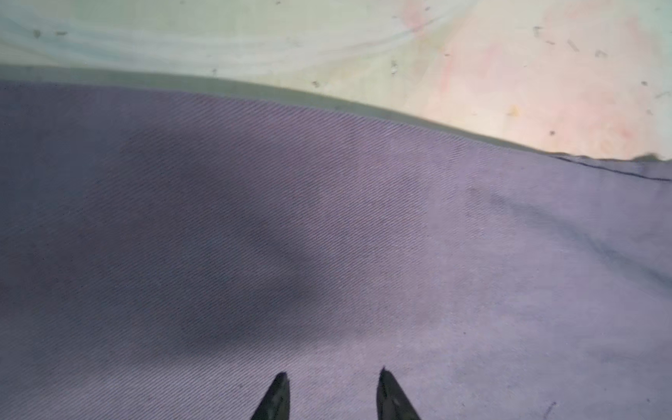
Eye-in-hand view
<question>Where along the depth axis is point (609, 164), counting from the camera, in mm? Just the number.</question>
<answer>190</answer>
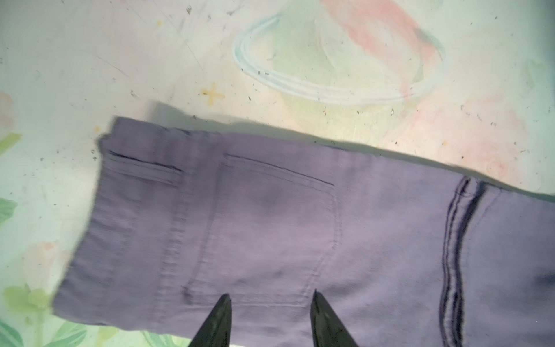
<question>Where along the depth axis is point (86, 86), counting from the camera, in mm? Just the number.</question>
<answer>181</answer>
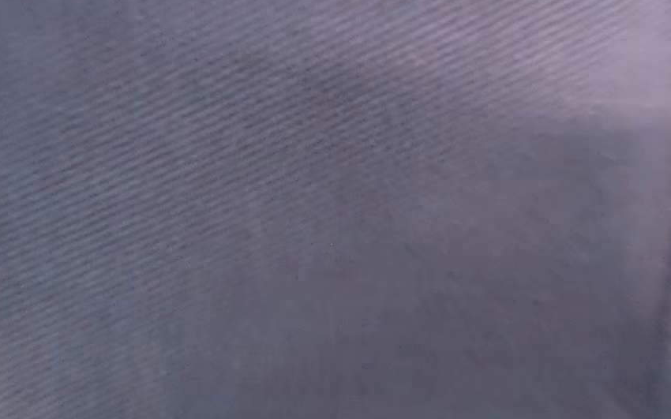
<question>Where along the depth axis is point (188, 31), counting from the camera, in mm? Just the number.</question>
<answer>88</answer>
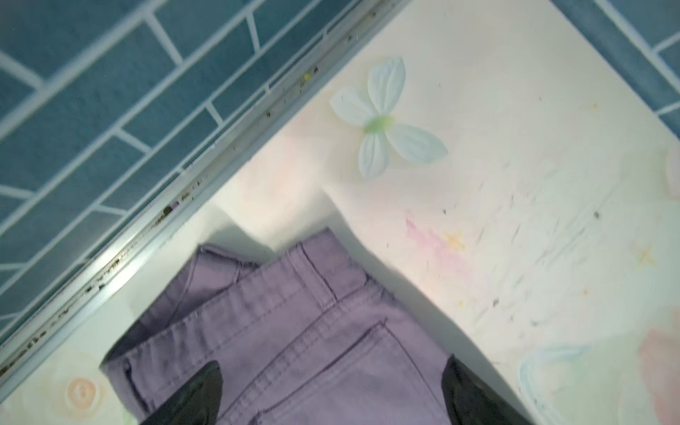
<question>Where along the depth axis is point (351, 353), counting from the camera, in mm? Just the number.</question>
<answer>210</answer>
